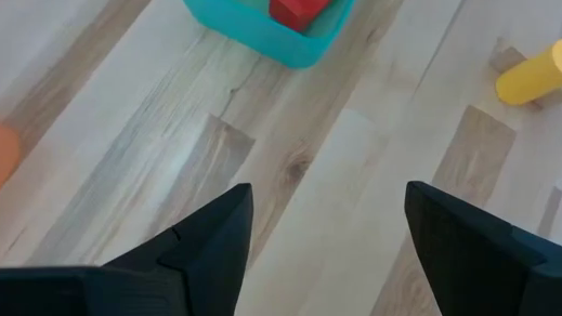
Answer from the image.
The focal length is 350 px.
In the gripper's forward direction, the gap from the tips to the red block at (299, 3) measures eighteen centimetres.
The left-right offset of the red block at (299, 3) with respect to the end effector is one centimetre to the left.
The TCP reaches the teal tray at (226, 0) after a tool-frame translation of five centimetres to the left, six centimetres up and thirteen centimetres forward.
